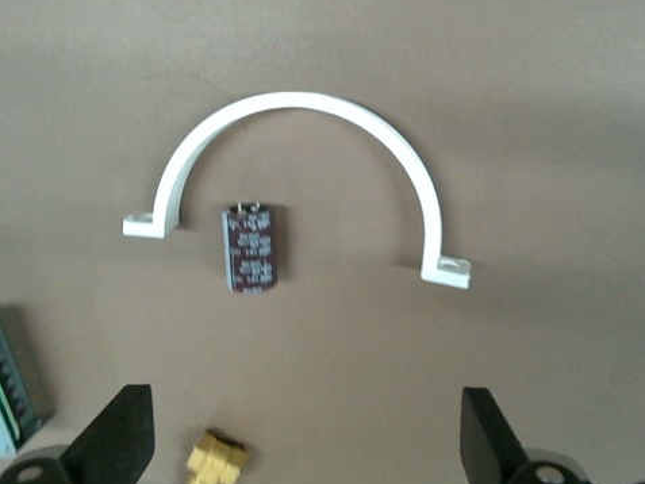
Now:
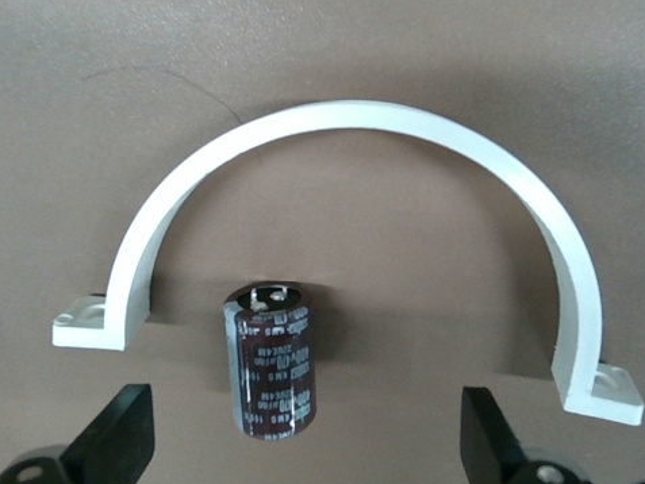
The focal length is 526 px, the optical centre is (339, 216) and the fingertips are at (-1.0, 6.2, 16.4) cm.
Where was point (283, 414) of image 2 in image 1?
[254, 276]
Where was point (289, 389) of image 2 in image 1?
[258, 260]
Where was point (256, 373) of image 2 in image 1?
[238, 250]
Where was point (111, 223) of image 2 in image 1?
[156, 164]
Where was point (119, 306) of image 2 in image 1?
[161, 209]
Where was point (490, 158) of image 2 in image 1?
[376, 129]
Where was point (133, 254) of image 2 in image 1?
[169, 182]
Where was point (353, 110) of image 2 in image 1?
[299, 97]
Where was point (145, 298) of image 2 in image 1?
[176, 210]
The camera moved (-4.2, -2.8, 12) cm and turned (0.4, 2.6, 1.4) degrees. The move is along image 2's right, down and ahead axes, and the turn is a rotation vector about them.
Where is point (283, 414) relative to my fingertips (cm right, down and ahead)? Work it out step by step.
Match in image 1: (254, 276)
Lens distortion: small
Corrected for the turn = (254, 276) rotated by (-0.4, -2.6, -1.4) degrees = (231, 283)
Parallax in y = 283 - 414 = -131 px
Pixels from centre = 283 - 216 = 67 px
Depth = (focal length × move down - pixels from centre × move ahead) / parallax = (526 × (-2.8) - 67 × 12) / (-131) = (-1472.8 - 804) / (-131) = -2276.8 / (-131) = 17.4 cm
Right of the camera = (x - centre x) × depth / focal length = (283 - 339) × 17.4 / 526 = -1.9 cm
Down from the camera = (y - centre y) × depth / focal length = (414 - 216) × 17.4 / 526 = 6.5 cm
Offset = (right, down, depth) - fingertips = (-1.9, 6.5, 17.4) - (-1.0, 6.2, 16.4) = (-0.9, 0.3, 1.0) cm
Would the fingertips close on that exact spot? maybe
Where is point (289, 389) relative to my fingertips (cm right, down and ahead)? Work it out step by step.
Match in image 1: (258, 260)
Lens distortion: small
Corrected for the turn = (258, 260) rotated by (-0.4, -2.6, -1.4) degrees = (234, 266)
Parallax in y = 266 - 389 = -123 px
Pixels from centre = 266 - 216 = 50 px
Depth = (focal length × move down - pixels from centre × move ahead) / parallax = (526 × (-2.8) - 50 × 12) / (-123) = (-1472.8 - 600) / (-123) = -2072.8 / (-123) = 16.9 cm
Right of the camera = (x - centre x) × depth / focal length = (289 - 339) × 16.9 / 526 = -1.6 cm
Down from the camera = (y - centre y) × depth / focal length = (389 - 216) × 16.9 / 526 = 5.6 cm
Offset = (right, down, depth) - fingertips = (-1.6, 5.6, 16.9) - (-1.0, 6.2, 16.4) = (-0.6, -0.6, 0.5) cm
Would the fingertips close on that exact spot? yes
